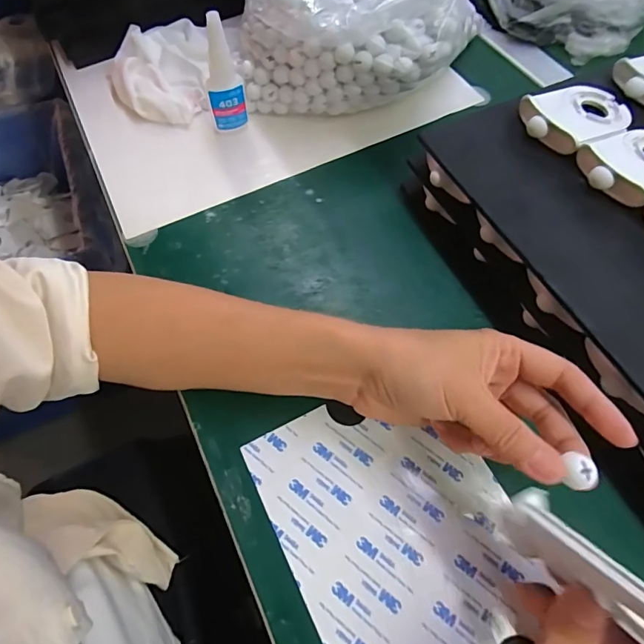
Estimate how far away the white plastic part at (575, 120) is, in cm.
34.8
